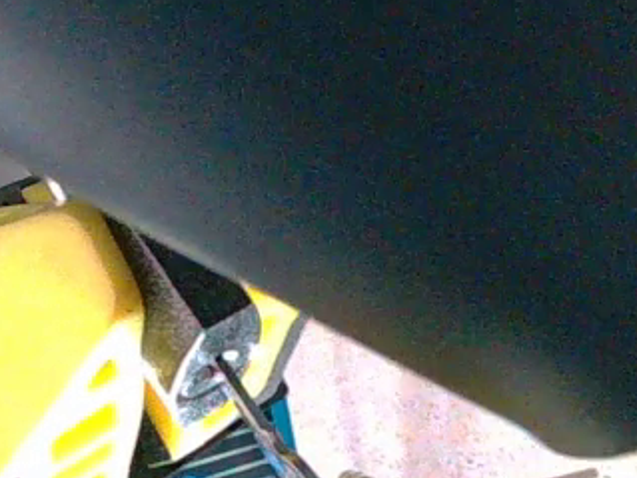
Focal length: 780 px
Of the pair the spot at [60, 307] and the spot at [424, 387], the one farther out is the spot at [424, 387].
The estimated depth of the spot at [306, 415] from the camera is 66.6 cm.
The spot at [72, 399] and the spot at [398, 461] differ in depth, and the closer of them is the spot at [72, 399].
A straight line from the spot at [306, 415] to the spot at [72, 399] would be 58.6 cm long.
